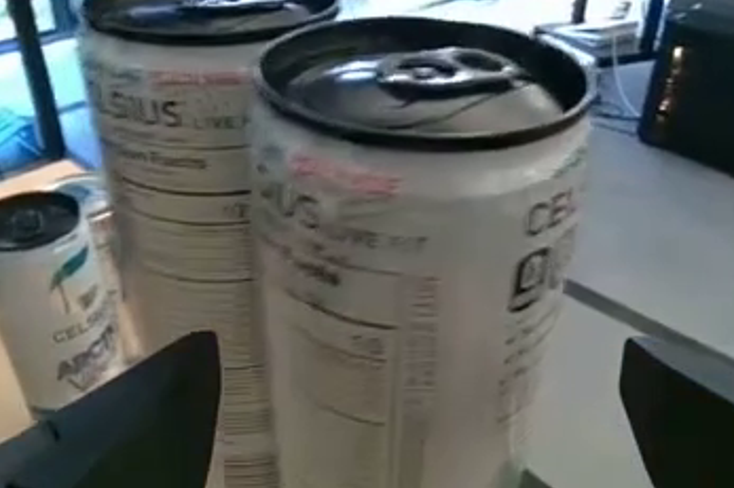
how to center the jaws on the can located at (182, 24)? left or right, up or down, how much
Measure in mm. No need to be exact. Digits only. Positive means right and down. (-48, -49)
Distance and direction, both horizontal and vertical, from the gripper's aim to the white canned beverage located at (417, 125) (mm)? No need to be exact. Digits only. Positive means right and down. (-4, -36)
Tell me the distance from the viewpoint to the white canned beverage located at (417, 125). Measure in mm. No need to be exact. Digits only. 102
